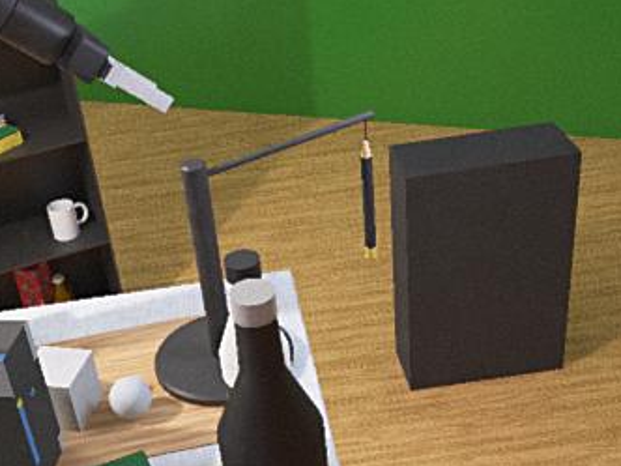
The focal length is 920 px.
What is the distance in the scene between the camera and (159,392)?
962 mm

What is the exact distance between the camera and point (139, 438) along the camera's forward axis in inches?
35.52

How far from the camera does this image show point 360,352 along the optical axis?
2487 mm

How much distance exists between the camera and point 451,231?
211.3 cm

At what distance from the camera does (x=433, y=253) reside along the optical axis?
2136 millimetres
